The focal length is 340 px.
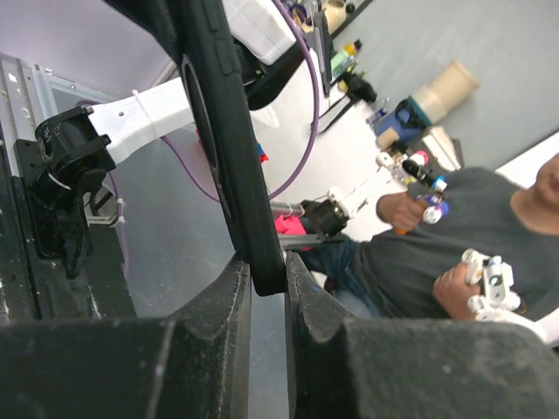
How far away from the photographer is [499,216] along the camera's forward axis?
958 millimetres

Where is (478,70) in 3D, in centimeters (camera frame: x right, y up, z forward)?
(133.1, 92.2, 219.4)

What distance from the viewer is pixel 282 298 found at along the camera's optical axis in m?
0.776

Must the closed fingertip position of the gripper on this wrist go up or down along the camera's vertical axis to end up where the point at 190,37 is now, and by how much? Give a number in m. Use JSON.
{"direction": "up", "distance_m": 0.074}

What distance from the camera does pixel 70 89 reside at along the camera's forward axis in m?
0.650

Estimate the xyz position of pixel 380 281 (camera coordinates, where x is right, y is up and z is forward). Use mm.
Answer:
(326, -210, 1037)

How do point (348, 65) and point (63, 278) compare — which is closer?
point (63, 278)

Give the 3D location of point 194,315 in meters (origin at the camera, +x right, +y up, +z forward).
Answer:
(-0.017, -0.023, 0.075)

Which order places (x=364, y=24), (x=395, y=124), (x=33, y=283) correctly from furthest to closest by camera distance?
(x=364, y=24)
(x=395, y=124)
(x=33, y=283)

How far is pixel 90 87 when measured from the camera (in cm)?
70.1

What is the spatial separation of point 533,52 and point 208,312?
271.5cm

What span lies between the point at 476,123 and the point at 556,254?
157.1cm

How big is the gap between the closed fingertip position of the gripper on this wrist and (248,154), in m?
0.053

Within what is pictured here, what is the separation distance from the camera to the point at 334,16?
2.548 m

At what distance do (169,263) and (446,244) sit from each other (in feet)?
2.575

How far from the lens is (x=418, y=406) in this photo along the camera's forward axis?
0.029m

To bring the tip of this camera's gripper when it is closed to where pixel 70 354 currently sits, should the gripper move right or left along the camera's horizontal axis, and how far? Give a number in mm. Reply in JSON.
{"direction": "left", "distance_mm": 17}

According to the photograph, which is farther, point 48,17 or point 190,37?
point 48,17

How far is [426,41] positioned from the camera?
236.5 cm

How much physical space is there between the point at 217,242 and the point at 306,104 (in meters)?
2.037

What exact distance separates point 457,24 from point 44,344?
2865mm

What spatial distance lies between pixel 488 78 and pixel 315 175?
1262 millimetres

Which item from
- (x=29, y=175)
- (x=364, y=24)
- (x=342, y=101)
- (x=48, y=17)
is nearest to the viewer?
(x=29, y=175)

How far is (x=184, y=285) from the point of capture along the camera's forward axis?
58.5 cm

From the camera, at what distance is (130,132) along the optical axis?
426 mm

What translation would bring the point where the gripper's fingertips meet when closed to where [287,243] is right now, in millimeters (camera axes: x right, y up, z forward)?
(40, -63, 755)

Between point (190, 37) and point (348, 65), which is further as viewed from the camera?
point (348, 65)
